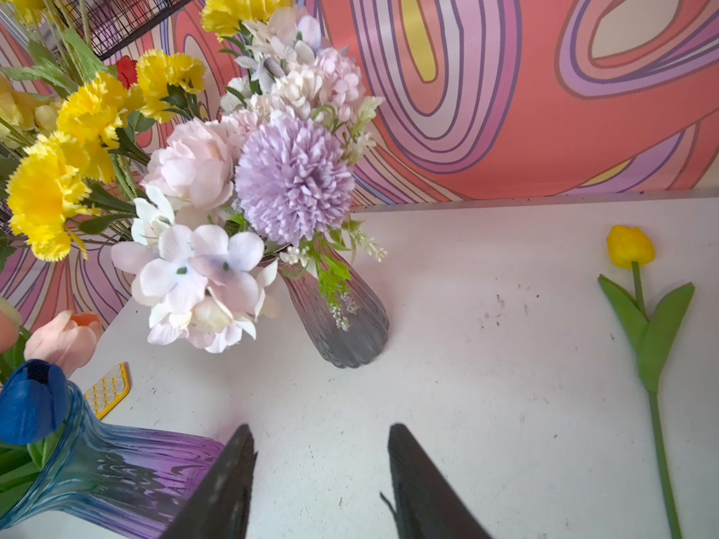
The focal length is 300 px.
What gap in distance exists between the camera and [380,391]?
37.3cm

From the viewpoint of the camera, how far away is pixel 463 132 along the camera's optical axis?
0.46m

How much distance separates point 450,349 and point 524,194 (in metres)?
0.27

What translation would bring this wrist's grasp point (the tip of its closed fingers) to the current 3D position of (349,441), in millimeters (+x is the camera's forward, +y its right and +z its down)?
(254, -1, 134)

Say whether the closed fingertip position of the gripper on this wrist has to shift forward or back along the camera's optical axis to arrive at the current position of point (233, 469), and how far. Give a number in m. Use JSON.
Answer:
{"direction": "back", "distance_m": 0.025}

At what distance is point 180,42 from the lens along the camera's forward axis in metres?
0.49

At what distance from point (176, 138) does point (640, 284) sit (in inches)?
17.67

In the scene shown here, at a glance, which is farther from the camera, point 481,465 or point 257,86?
point 481,465

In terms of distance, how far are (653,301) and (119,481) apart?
1.776 ft

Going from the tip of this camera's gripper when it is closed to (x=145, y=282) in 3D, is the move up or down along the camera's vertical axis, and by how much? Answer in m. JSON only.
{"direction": "up", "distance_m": 0.044}

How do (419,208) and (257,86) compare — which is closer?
(257,86)

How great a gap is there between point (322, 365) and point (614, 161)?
17.73 inches

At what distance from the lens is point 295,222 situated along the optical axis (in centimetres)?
15.1

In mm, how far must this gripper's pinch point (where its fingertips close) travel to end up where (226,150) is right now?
154

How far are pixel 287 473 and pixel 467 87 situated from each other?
1.655 ft

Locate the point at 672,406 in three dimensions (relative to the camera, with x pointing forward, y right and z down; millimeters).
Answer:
(294, 260, 108)

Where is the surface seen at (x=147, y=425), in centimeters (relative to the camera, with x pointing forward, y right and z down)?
(45.1, -34.8, 23.8)

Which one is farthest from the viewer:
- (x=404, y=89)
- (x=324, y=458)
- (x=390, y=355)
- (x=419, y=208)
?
(x=419, y=208)

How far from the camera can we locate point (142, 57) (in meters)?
0.24

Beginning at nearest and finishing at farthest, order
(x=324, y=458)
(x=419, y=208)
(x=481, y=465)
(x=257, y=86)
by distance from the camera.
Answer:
(x=257, y=86) < (x=481, y=465) < (x=324, y=458) < (x=419, y=208)

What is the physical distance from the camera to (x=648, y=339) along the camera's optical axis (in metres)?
0.32

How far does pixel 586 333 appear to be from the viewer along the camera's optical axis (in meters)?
0.35

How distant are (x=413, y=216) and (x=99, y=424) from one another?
48.8 cm

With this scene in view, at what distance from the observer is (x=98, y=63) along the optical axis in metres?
0.23

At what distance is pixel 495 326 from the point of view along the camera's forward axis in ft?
1.24

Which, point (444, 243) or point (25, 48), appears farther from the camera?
point (25, 48)

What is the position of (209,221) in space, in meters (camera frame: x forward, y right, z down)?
(0.167, -0.089, -0.026)
